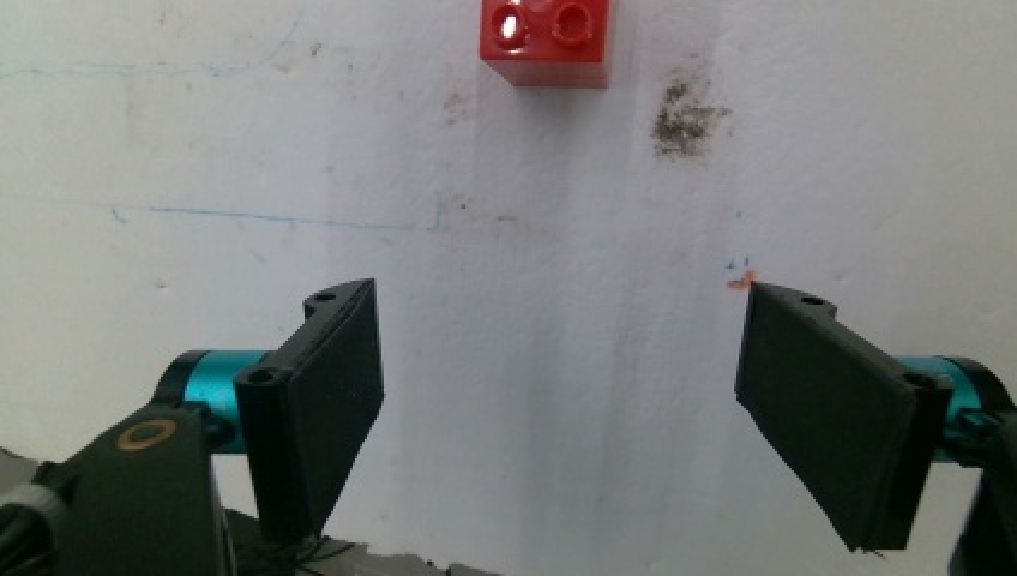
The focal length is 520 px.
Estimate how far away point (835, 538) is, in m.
0.172
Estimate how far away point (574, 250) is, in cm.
17.1
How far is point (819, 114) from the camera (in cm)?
14.9
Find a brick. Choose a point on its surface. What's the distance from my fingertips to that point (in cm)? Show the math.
Where the fingertips would meet: at (555, 318), depth: about 11.2 cm
Brick: at (545, 39), depth: about 12.4 cm
Ahead = object depth - fingertip depth = 12.4 - 11.2 = 1.2 cm
Right of the fingertips: about -0.1 cm
Down from the fingertips: about -6.6 cm
Straight-line distance = sqrt(ahead^2 + right^2 + down^2) = sqrt(1.2^2 + (-0.1)^2 + (-6.6)^2) = 6.7 cm
